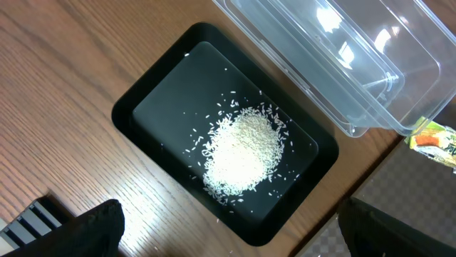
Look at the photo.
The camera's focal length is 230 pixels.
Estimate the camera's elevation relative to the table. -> About 13.7 inches
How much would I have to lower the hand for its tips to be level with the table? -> About 9.9 inches
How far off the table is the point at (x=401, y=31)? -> About 2.3 inches
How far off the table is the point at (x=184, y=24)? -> About 0.0 inches
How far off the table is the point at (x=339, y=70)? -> About 4.0 inches
